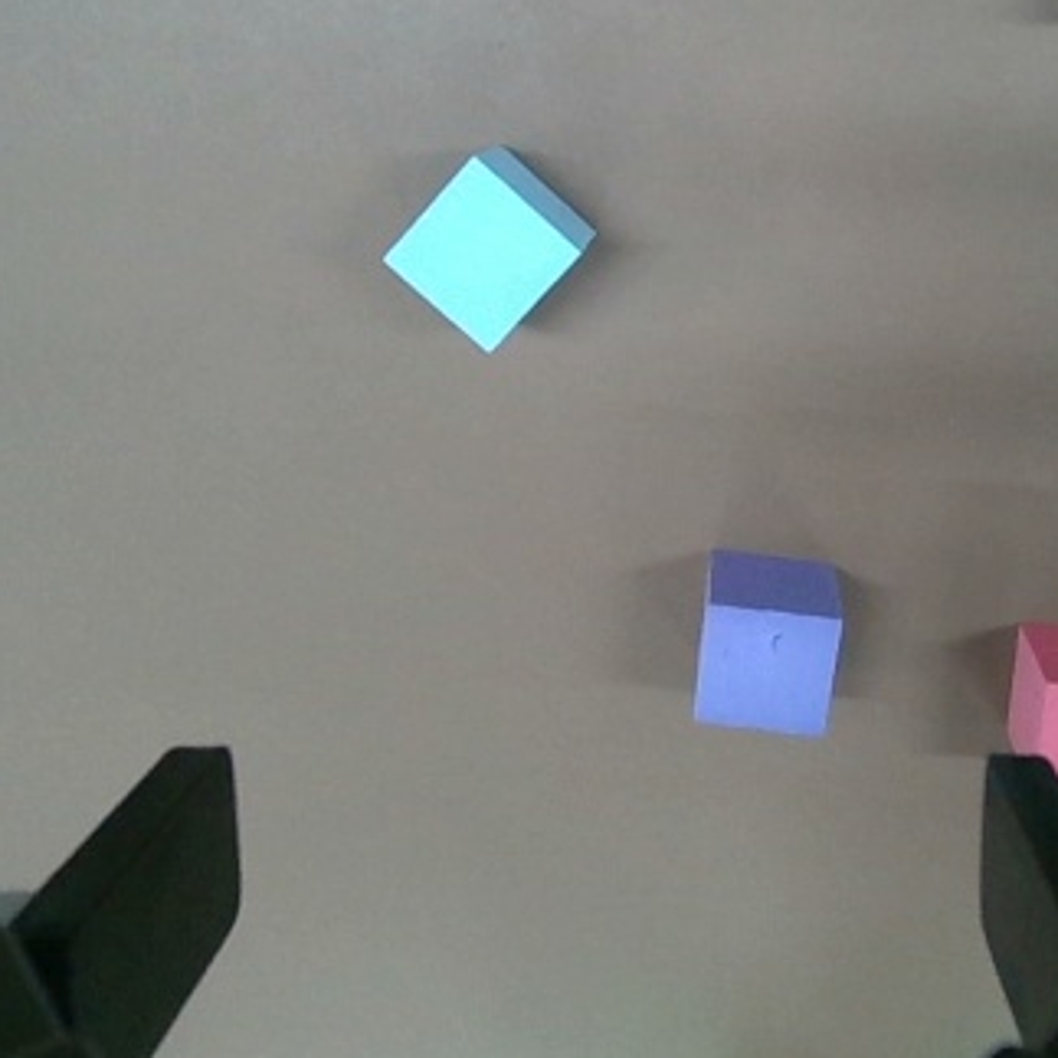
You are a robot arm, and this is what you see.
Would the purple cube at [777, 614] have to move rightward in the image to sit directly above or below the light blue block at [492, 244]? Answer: No
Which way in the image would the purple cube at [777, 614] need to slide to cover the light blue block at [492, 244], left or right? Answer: Left
